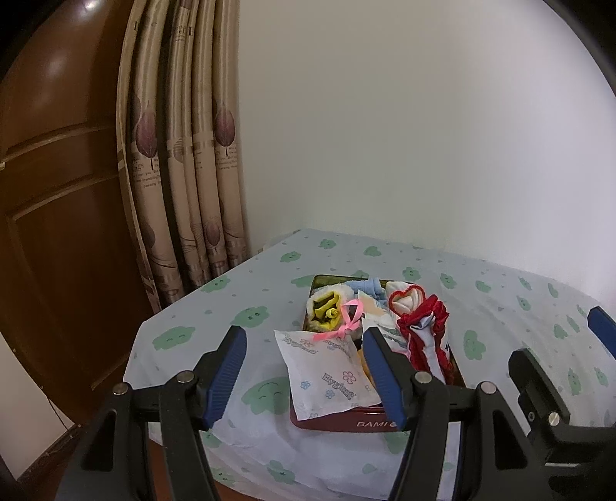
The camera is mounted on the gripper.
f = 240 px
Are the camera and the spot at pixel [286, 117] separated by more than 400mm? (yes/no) yes
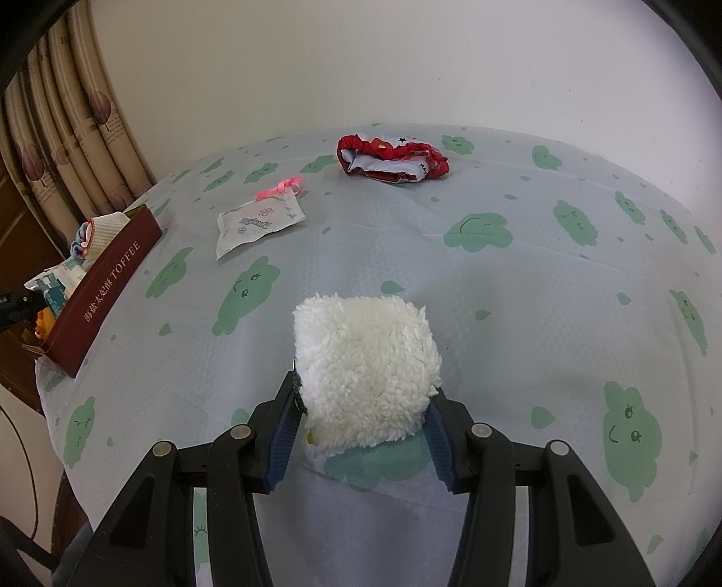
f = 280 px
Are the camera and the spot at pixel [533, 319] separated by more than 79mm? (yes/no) yes
